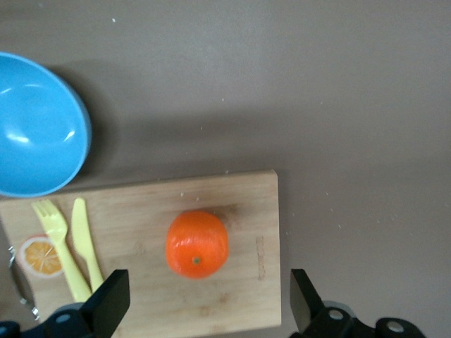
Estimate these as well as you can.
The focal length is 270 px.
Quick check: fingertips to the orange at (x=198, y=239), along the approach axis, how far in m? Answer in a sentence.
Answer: For the fingertips to be even with the orange at (x=198, y=239), the arm must advance 0.121 metres.
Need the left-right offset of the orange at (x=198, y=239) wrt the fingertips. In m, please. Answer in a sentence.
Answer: Relative to the jaws, the side-to-side position of the orange at (x=198, y=239) is 0.021 metres to the left.
